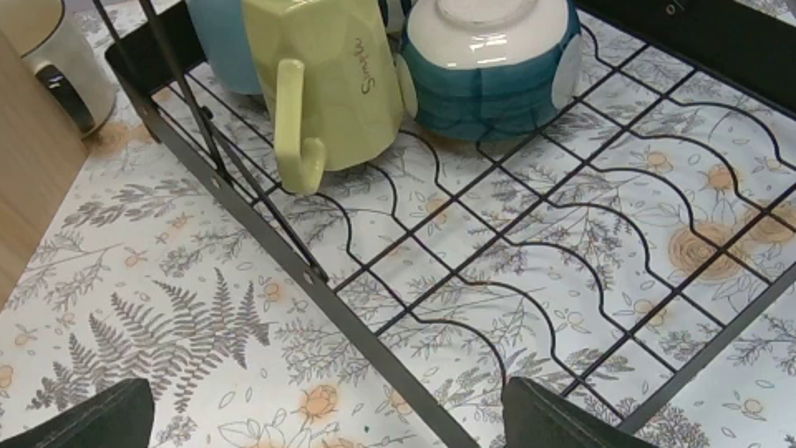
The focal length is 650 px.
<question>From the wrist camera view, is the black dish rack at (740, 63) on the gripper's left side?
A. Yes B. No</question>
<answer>B. No</answer>
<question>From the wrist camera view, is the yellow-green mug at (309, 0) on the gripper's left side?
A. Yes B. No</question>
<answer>A. Yes</answer>
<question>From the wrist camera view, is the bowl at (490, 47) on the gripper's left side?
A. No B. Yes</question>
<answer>A. No</answer>
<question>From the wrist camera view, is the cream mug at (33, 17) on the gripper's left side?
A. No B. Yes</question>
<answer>B. Yes</answer>
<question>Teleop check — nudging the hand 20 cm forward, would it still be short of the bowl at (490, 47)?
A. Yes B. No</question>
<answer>A. Yes</answer>
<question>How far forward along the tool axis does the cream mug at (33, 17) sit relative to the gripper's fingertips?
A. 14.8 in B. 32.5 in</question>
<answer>A. 14.8 in</answer>
